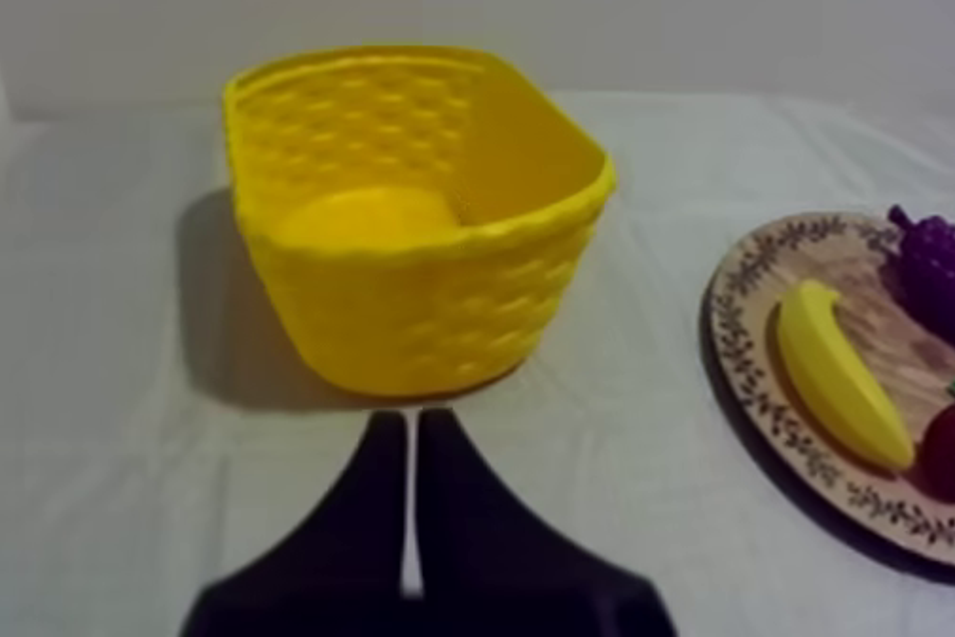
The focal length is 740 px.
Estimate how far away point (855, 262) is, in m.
0.472
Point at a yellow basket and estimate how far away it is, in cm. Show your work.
Position in the image: (415, 313)
Edges: (247, 238), (610, 193)
Apparent size = sqrt((610 - 247)^2 + (238 - 193)^2) = 366 px
Real size ≈ 17.4 cm
Depth = focal length * real size / apparent size = 740 * 17.4 / 366 = 35.2 cm
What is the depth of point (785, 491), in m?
0.334
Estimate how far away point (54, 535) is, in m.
0.320
